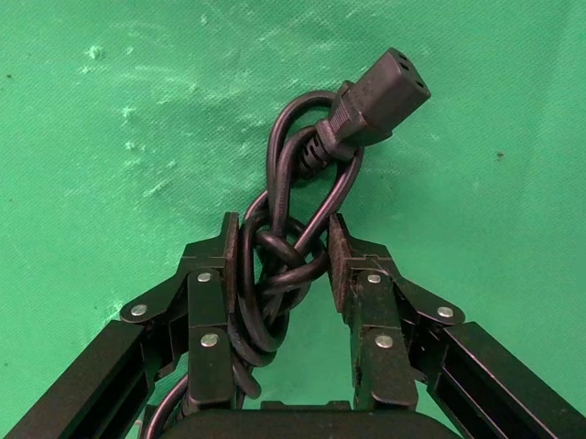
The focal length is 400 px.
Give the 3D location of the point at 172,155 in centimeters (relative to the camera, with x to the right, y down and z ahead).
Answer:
(-5.2, -2.8, 17.0)

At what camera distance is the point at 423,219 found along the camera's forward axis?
18.4 cm

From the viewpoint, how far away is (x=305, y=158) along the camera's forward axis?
0.511 ft

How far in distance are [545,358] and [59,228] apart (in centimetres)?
24.2

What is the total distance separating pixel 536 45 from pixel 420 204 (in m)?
0.077

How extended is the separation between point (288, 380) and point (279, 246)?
0.088m

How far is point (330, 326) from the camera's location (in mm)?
194

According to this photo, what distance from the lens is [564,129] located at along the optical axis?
0.178 meters

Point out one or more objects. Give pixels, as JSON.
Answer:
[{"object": "power cord", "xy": [287, 169]}]

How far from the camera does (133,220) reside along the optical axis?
0.576ft

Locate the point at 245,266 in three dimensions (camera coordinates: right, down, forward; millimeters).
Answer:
(-18, 17, 146)

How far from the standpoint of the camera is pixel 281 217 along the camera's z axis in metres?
0.153

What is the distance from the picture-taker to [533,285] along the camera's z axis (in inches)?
7.66

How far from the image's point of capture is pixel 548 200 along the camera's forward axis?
18.5cm

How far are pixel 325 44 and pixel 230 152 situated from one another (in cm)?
5.9
